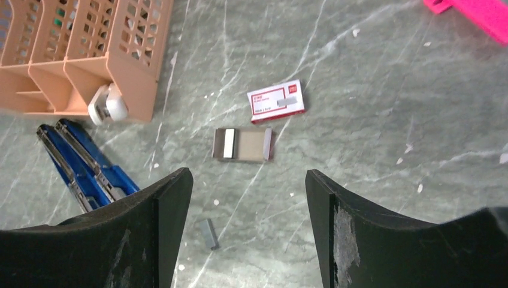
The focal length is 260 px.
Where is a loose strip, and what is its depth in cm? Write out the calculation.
Location: (208, 234)
Edge pixels: (204, 220), (214, 249)
Apparent size = √((214 - 204)² + (249 - 220)²) = 31 px
Real size ≈ 3.7 cm
Distance = focal length · real size / apparent size = 260 · 3.7 / 31 = 31.0 cm
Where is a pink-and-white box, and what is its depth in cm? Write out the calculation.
Location: (275, 100)
Edge pixels: (250, 106), (302, 95)
Apparent size = √((302 - 250)² + (106 - 95)²) = 53 px
Real size ≈ 6.5 cm
Distance = focal length · real size / apparent size = 260 · 6.5 / 53 = 31.9 cm
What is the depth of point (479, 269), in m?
0.038
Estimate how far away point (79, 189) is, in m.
0.383
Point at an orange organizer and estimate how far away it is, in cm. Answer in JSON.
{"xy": [90, 48], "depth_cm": 38.0}
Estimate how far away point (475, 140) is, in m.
0.245
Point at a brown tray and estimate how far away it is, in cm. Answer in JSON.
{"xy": [247, 146], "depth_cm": 32.7}
